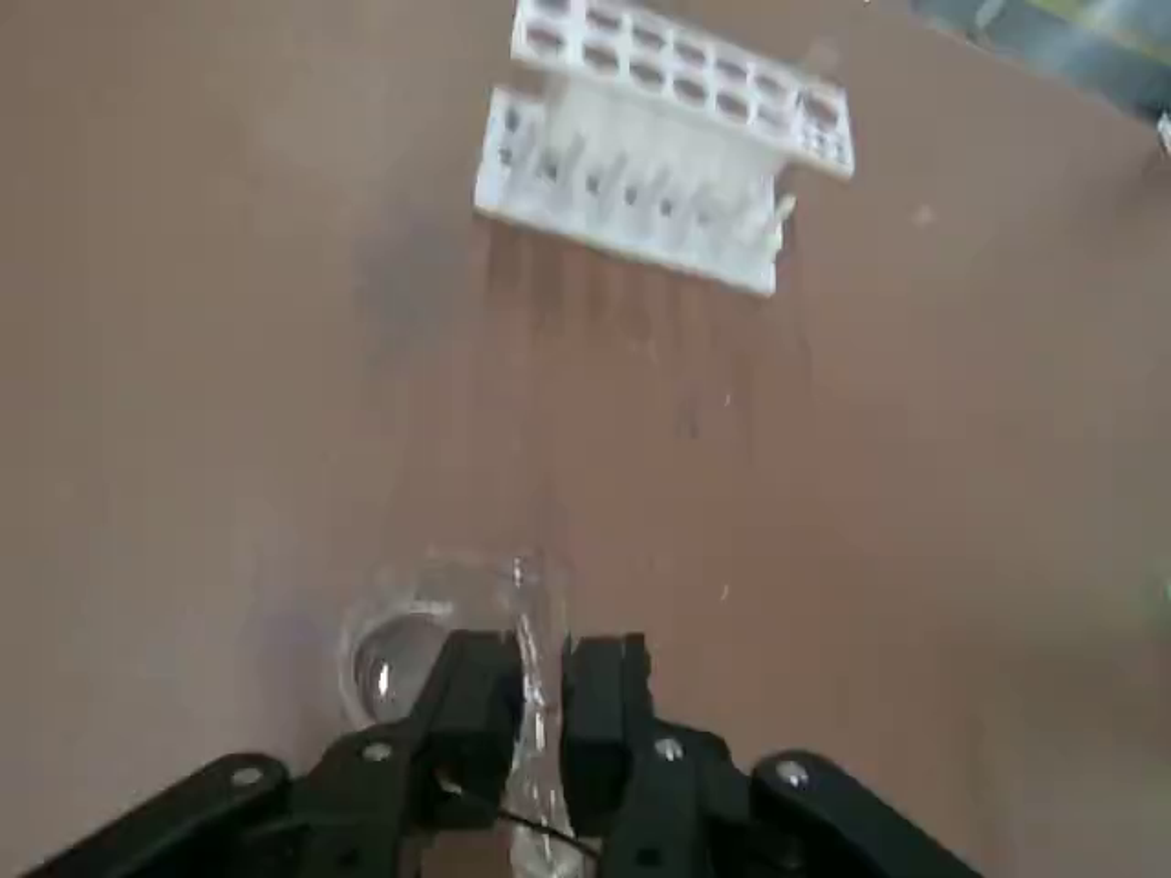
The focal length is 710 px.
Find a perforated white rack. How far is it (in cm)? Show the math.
Pixel: (655, 145)
Opposite edges: (495, 90), (779, 177)
Size in pixels = sqrt((779 - 495)**2 + (177 - 90)**2) = 297 px
True size ~ 20.6 cm
Distance from the camera = focal length * true size / size in pixels = 710 * 20.6 / 297 = 49.2 cm
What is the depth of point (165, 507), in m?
0.33
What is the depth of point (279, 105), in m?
0.43
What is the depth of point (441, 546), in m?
0.36
